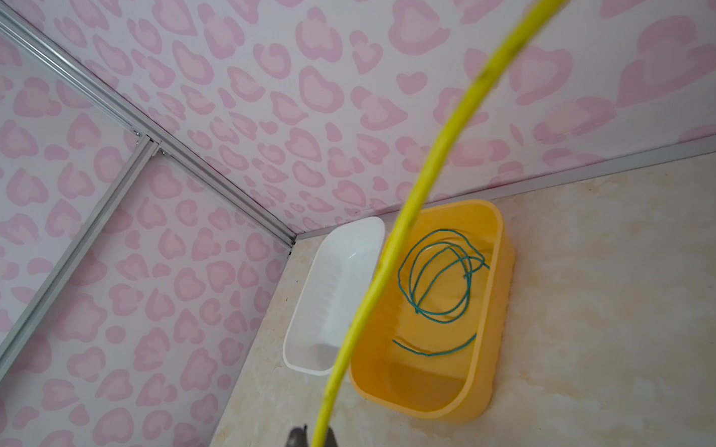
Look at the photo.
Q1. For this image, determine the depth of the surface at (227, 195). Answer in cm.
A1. Approximately 79.1cm.

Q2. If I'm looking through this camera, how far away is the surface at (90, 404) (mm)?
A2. I'd say 558mm.

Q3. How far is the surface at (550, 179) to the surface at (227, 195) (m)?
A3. Close to 0.641m.

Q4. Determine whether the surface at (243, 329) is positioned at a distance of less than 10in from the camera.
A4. No

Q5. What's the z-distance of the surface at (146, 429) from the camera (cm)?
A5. 61.6cm, roughly.

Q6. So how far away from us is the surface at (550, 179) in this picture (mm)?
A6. Roughly 475mm.

